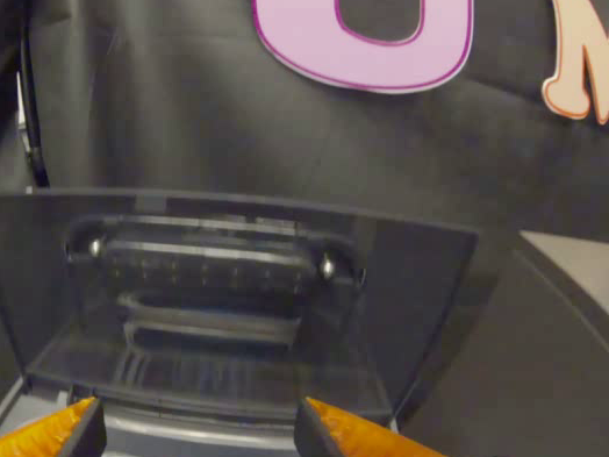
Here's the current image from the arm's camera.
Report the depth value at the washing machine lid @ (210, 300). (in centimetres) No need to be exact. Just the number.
23
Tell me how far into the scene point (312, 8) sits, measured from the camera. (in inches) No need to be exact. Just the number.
15
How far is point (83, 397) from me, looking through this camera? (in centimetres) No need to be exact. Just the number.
26
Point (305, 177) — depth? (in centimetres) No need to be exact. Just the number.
49
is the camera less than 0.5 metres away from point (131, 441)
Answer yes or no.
Yes.
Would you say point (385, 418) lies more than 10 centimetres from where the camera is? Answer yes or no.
Yes.
